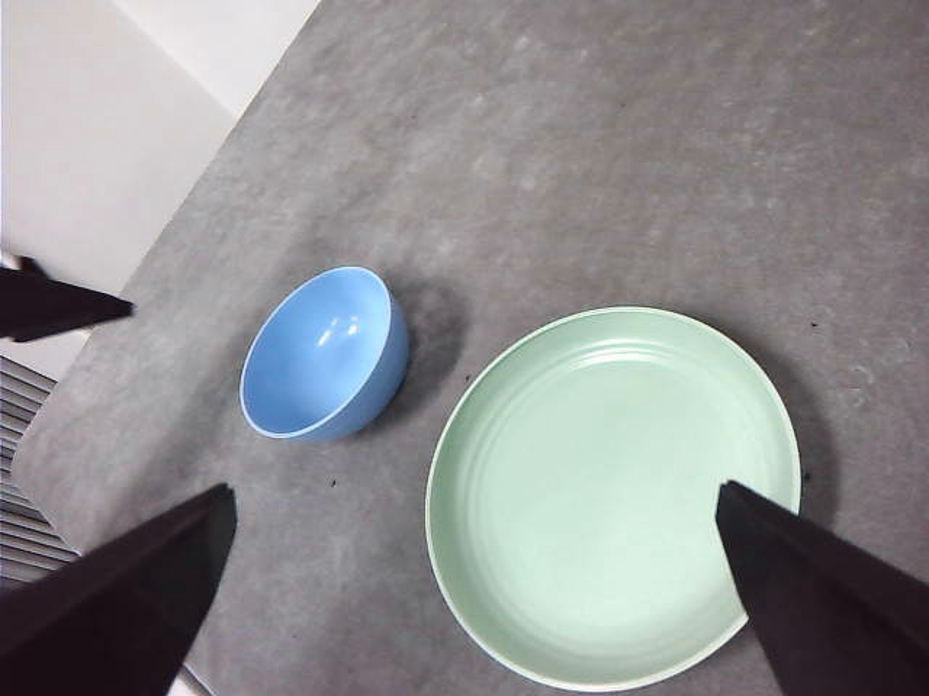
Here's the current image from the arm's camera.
Input: Say the depth of the bowl seen at column 327, row 358. In inches, please.
Output: 20.1 in
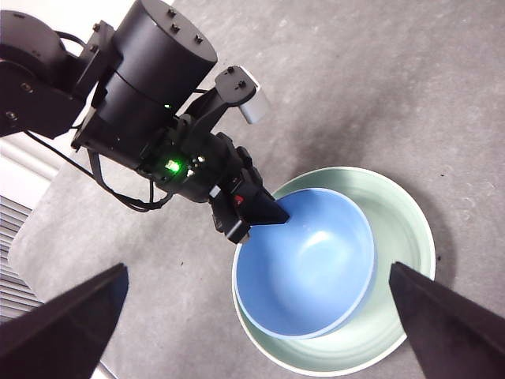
Input: Say the depth of the bowl seen at column 304, row 270. In inches, please.
Output: 13.7 in
